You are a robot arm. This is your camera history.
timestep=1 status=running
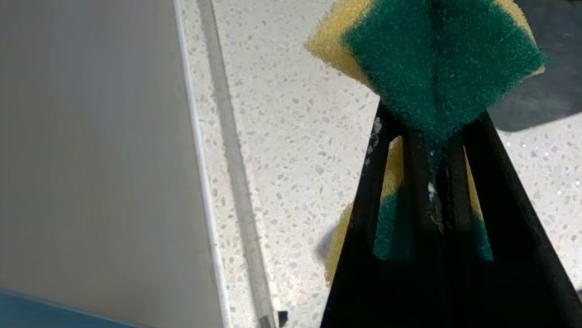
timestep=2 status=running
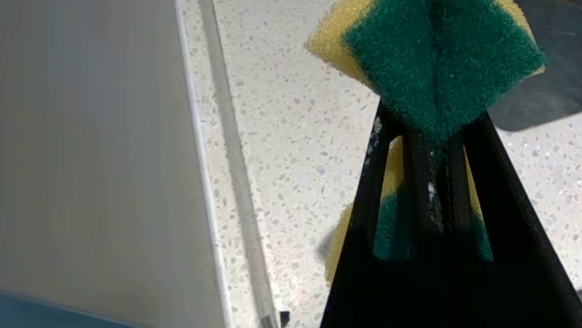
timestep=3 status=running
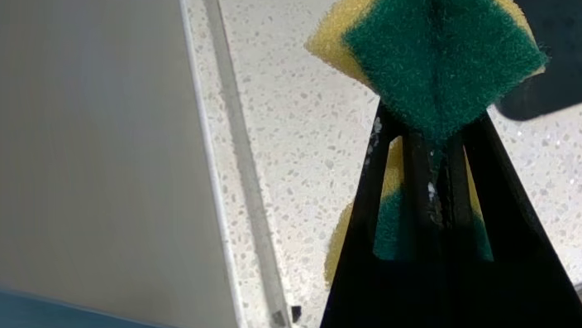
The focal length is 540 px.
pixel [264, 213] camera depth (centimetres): 33.2
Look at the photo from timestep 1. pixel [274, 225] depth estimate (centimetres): 32.7
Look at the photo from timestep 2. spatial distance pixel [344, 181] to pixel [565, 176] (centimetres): 13.3
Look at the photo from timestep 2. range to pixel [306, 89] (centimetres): 35.8
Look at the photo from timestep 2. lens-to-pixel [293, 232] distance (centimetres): 32.3
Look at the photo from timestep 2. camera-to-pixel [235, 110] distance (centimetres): 36.1
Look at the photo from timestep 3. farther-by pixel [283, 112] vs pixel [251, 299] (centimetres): 5.3
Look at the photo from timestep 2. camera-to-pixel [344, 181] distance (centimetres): 32.7
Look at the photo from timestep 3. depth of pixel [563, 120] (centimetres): 30.6
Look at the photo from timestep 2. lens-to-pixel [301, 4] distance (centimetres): 38.9
